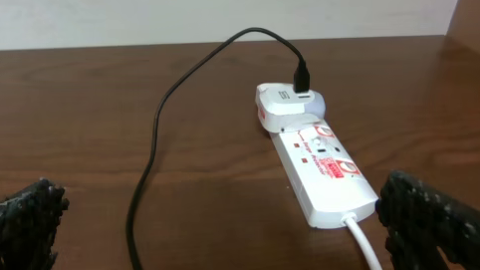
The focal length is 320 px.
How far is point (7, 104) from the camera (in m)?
0.442
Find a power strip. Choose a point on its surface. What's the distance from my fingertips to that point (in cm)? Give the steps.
Where the fingertips would meet: pixel (209, 207), depth ~ 9.5 cm
Power strip: pixel (336, 194), depth ~ 27.8 cm
Ahead = object depth - fingertip depth = 27.8 - 9.5 = 18.3 cm
Right of the fingertips ~ 10.9 cm
Down from the fingertips ~ 5.7 cm
Total distance = sqrt(ahead**2 + right**2 + down**2) = sqrt(18.3**2 + 10.9**2 + 5.7**2) = 22.0 cm
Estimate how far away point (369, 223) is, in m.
0.278
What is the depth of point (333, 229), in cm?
27.8
